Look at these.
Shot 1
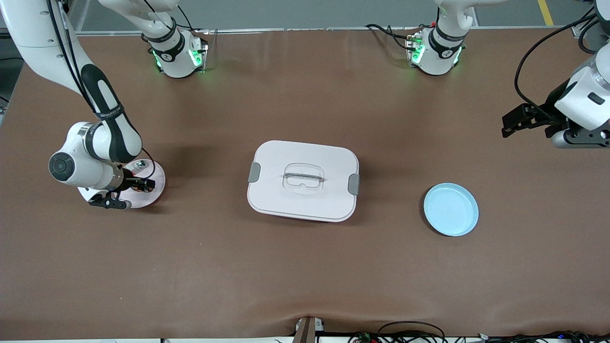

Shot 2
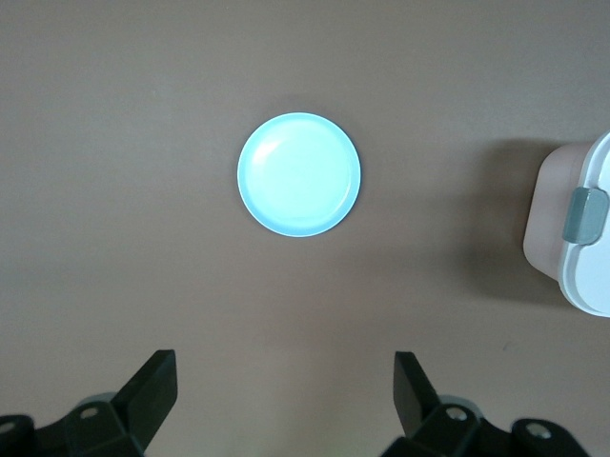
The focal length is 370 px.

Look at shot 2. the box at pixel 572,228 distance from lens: 42.8cm.
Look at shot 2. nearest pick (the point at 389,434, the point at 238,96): The point at 238,96.
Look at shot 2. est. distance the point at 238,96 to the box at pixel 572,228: 47.5cm.
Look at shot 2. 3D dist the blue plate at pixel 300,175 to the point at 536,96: 37.0cm.
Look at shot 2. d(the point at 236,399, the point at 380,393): 25.1cm.
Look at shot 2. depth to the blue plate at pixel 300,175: 56.5cm.
